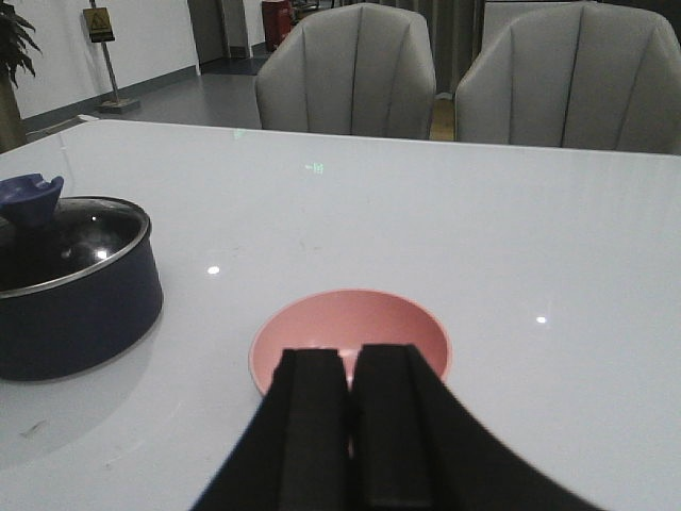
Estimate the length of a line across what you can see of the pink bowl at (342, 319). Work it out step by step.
Real size ≈ 13.0 cm
Edges: (253, 345), (442, 329)
Apparent size = √((442 − 253)² + (345 − 329)²) = 190 px
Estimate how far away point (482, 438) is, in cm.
8.0
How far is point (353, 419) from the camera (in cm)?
9.0
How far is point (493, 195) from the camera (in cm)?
68.9
